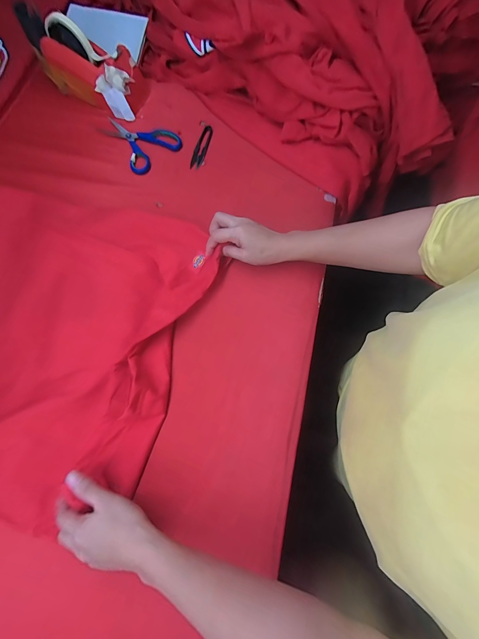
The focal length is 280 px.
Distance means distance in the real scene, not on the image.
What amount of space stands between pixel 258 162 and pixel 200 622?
0.65 metres

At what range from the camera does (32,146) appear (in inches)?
22.59

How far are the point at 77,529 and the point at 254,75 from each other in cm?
74.5

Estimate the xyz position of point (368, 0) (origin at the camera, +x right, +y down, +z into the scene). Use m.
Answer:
(0.205, -0.504, 0.444)

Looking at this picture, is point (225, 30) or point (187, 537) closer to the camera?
point (187, 537)

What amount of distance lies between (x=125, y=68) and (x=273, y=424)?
2.314 feet

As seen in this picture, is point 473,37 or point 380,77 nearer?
point 380,77

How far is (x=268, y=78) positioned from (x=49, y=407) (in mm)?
653

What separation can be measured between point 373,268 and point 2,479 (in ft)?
1.97

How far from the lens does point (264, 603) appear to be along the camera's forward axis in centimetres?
26.7

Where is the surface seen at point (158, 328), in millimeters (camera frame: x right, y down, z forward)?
(-121, 13, 419)

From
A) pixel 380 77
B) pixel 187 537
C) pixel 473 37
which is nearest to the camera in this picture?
pixel 187 537

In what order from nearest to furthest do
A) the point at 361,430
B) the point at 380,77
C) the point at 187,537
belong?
the point at 361,430, the point at 187,537, the point at 380,77

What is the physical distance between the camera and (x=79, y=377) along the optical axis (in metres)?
0.41

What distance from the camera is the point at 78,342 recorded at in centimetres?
42.7

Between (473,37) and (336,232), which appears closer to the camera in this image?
(336,232)

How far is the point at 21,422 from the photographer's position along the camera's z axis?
396 millimetres

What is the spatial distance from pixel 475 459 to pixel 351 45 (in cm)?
61.0

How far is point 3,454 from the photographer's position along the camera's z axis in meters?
0.39

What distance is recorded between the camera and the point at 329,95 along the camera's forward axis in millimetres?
465

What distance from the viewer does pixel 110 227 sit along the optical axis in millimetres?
482

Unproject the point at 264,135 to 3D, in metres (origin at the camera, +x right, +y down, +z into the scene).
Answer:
(0.049, -0.359, 0.547)

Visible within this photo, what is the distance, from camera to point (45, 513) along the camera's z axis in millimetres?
380
